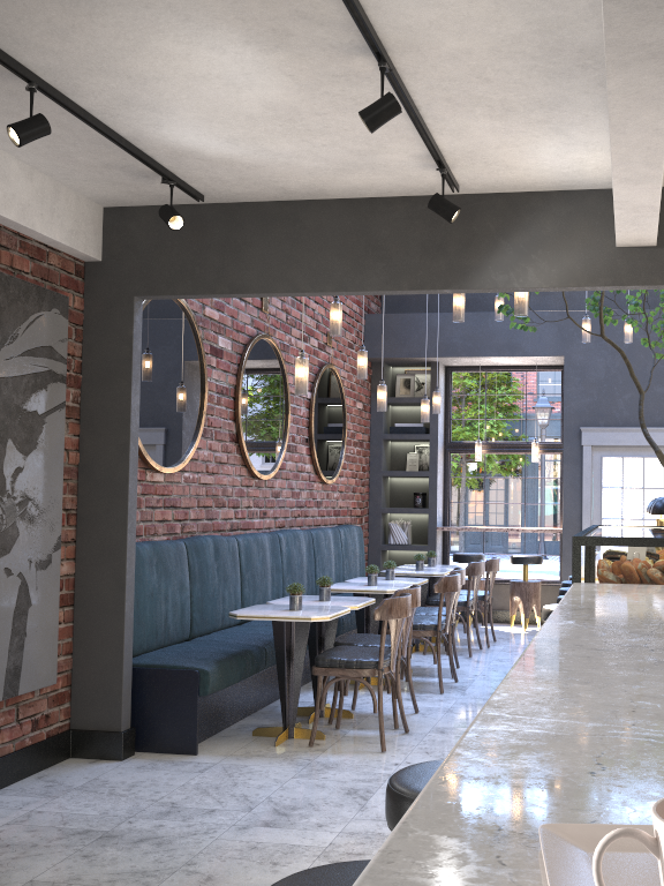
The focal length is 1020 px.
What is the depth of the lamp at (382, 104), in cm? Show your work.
Edges: (386, 65), (361, 120)
True size: about 21.3 cm
Size in pixels = sqrt((386 - 361)^2 + (120 - 65)^2) = 60 px
Distance from the camera = focal length * true size / size in pixels = 1020 * 21.3 / 60 = 362.1 cm
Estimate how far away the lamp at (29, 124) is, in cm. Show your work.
Edges: (26, 86), (45, 136)
True size: about 20.4 cm
Size in pixels = sqrt((45 - 26)^2 + (136 - 86)^2) = 53 px
Distance from the camera = focal length * true size / size in pixels = 1020 * 20.4 / 53 = 392.6 cm
